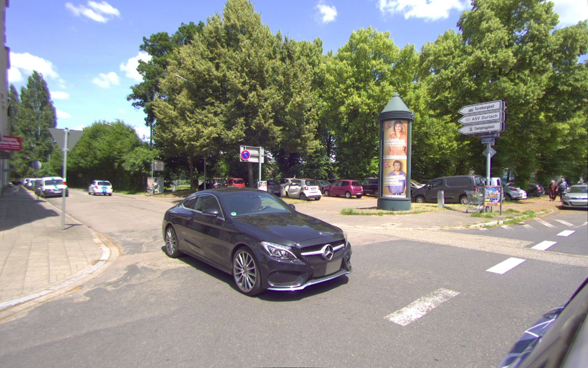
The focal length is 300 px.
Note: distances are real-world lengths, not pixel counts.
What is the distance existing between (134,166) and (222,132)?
18.1 meters

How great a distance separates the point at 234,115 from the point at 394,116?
34.3 feet

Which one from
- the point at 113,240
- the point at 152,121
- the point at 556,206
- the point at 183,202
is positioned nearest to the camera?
the point at 183,202

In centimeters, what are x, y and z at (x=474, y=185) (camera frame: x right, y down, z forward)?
(1060, 29, 1744)

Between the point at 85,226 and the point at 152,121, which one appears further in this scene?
the point at 152,121

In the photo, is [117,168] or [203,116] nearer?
[203,116]

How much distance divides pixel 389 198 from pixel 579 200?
12454 mm

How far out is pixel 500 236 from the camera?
8630 mm

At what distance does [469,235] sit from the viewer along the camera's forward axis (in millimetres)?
8798

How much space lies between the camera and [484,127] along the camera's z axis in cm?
1354

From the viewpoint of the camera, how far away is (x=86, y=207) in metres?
16.5

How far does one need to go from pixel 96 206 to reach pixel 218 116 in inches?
345

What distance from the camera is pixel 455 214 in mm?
12769

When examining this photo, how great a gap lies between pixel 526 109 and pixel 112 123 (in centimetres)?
4744

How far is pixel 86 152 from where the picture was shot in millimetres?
43387

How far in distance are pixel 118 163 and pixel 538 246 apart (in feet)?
140

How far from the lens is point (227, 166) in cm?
4388

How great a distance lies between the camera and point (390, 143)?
13898 millimetres

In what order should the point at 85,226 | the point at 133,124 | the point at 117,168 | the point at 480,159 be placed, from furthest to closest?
the point at 117,168
the point at 133,124
the point at 480,159
the point at 85,226

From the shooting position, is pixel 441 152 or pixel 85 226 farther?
pixel 441 152

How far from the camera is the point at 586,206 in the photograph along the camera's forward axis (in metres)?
17.1

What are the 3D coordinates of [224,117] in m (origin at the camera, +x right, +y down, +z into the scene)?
(-4.32, -3.96, 20.06)

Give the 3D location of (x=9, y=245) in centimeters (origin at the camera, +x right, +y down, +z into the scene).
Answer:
(-607, 135, 658)
